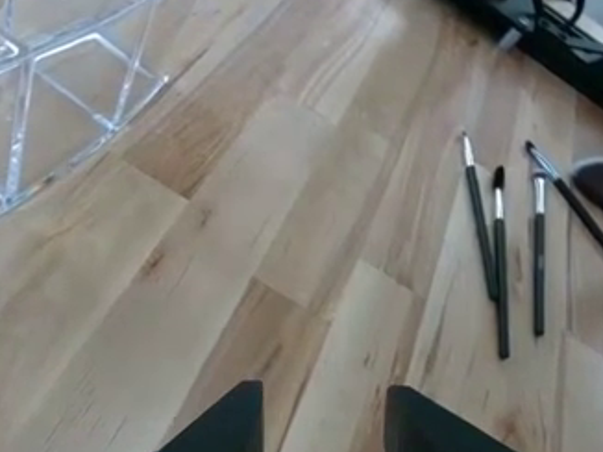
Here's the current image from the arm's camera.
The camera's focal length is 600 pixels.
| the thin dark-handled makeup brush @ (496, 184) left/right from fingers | 135 mm right |
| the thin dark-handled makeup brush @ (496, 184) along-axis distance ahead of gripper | 316 mm |
